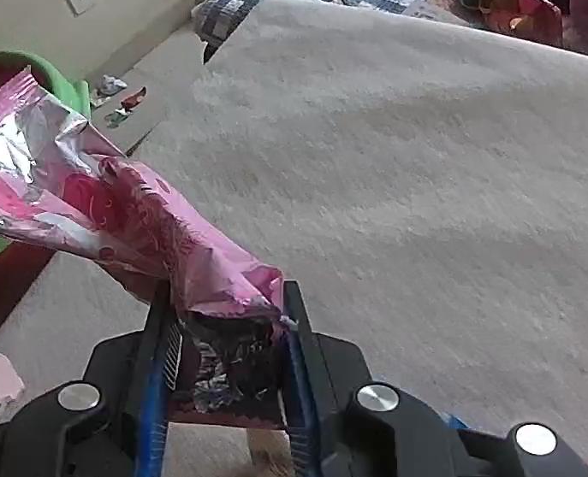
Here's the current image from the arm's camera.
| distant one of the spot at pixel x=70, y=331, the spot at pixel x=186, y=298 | the spot at pixel x=70, y=331 |
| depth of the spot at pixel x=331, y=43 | 35.4 cm |
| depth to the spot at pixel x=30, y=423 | 6.8 cm |
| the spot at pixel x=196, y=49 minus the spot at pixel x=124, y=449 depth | 167.6 cm |
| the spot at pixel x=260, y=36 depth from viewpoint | 37.6 cm |
